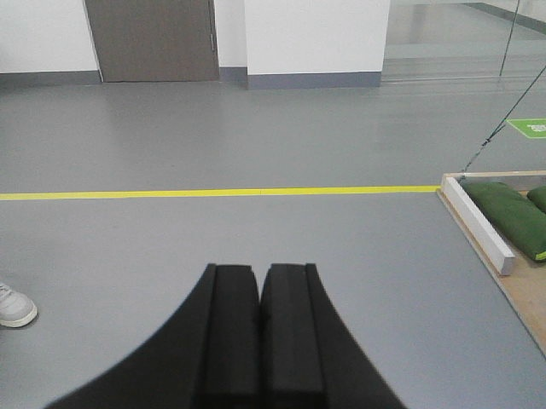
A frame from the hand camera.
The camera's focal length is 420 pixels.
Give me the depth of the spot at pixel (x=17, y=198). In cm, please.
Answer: 187 centimetres
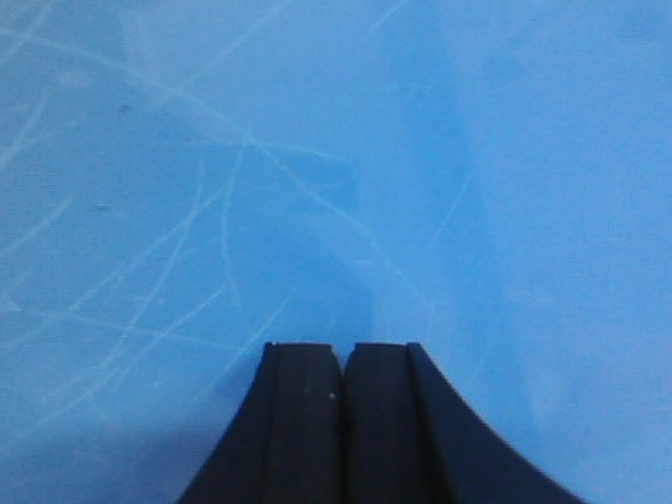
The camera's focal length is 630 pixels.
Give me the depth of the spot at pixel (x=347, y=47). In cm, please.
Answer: 11 centimetres
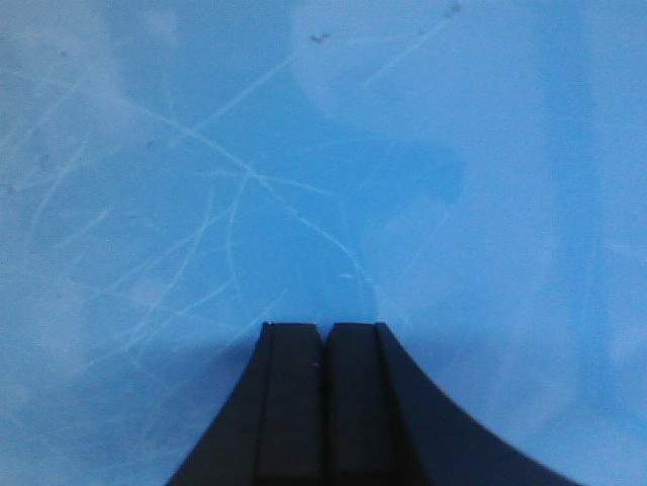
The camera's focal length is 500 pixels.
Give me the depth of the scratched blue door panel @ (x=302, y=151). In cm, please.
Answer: 11 centimetres
